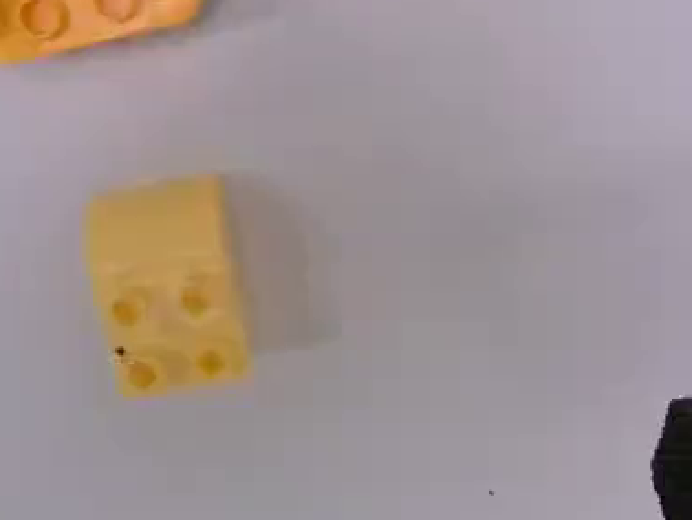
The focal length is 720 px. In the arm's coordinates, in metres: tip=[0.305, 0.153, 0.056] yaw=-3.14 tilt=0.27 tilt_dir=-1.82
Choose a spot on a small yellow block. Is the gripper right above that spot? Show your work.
Small yellow block: pixel (171, 286)
Where the gripper would land: (296, 247)
Offset right in the picture ~ -0.029 m
Offset up in the picture ~ -0.001 m
Picture right, in the arm's axes = (cos(yaw), sin(yaw)) = (cos(-3.14), sin(-3.14)) = (-1.000, -0.002)
Picture up, in the arm's axes = (-sin(yaw), cos(yaw)) = (0.002, -1.000)
Move = offset right * picture right + offset up * picture up = -0.029 * (-1.000, -0.002) + (-0.001) * (0.002, -1.000) = (0.029, 0.001) m
Goal = tip + move = (0.305, 0.153) + (0.029, 0.001) = (0.334, 0.154) m
Length of the move = sqrt(0.029**2 + 0.001**2) = 0.029 m
Lined up (within 0.02 m)? 0.029 >= 0.02, so no
